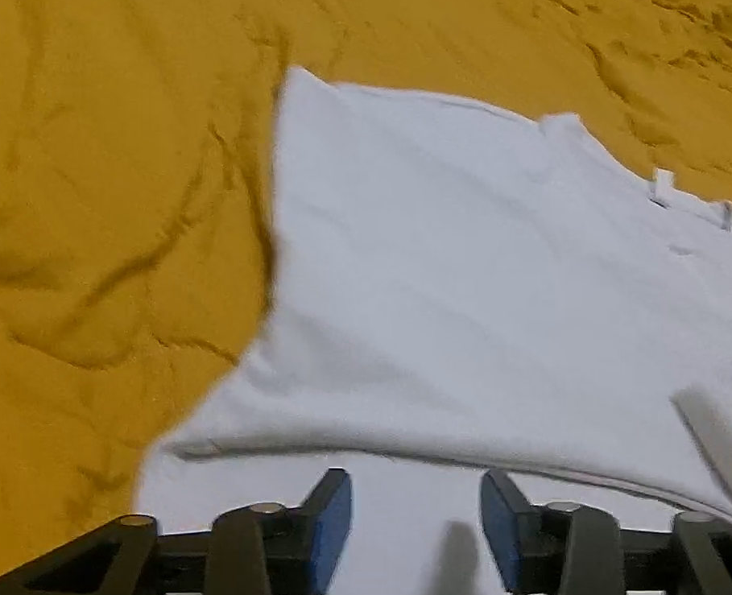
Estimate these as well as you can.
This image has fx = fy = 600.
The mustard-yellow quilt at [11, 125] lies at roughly 23.1 cm from the camera.
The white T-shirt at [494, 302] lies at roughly 25.8 cm from the camera.
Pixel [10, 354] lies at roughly 16.8 cm from the camera.
